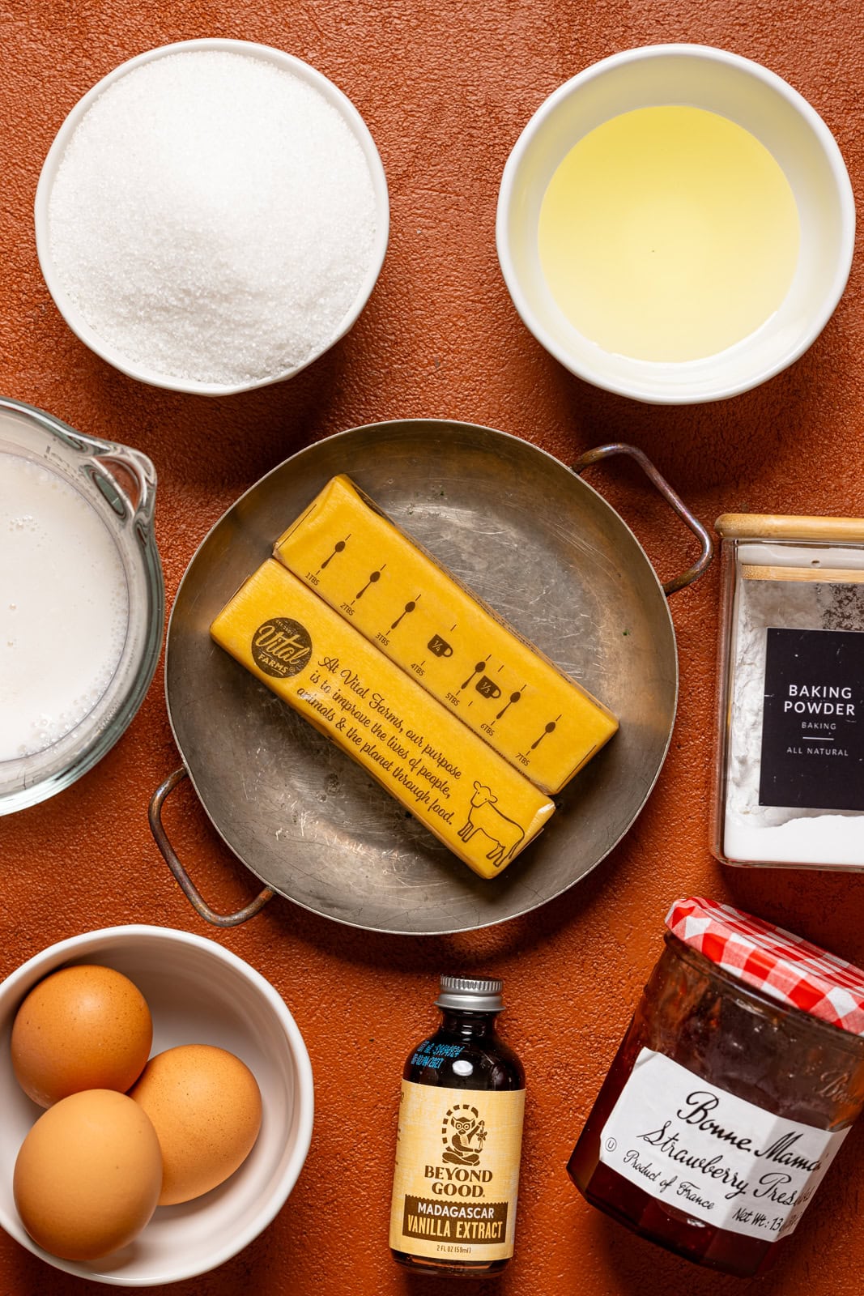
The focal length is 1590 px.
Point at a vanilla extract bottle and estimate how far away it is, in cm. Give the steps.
Pixel: (460, 1140)
Edge pixels: (449, 1274), (470, 978)
Size in the image = √((470 − 449)² + (1274 − 978)²) = 297 px
Actual size ≈ 9.5 cm
Distance from the camera = focal length × actual size / size in the image = 1590 × 9.5 / 297 = 50.9 cm
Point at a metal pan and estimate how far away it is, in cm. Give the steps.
Pixel: (520, 580)
Edge pixels: (197, 906), (644, 459)
Size in the image = √((644 − 197)² + (906 − 459)²) = 632 px
Actual size ≈ 21.5 cm
Distance from the camera = focal length × actual size / size in the image = 1590 × 21.5 / 632 = 54.1 cm
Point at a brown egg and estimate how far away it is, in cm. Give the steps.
Pixel: (88, 1174)
Edge pixels: (60, 1256), (117, 1093)
Size in the image = √((117 − 60)² + (1256 − 1093)²) = 173 px
Actual size ≈ 5.0 cm
Distance from the camera = focal length × actual size / size in the image = 1590 × 5.0 / 173 = 46.0 cm
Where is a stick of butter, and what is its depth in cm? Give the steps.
Pixel: (444, 635)
Edge pixels: (304, 513), (587, 760)
Size in the image = √((587 − 304)² + (760 − 513)²) = 376 px
Actual size ≈ 12.3 cm
Distance from the camera = focal length × actual size / size in the image = 1590 × 12.3 / 376 = 52.0 cm
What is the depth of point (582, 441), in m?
0.550
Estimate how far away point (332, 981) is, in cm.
54.8
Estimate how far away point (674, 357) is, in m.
0.533
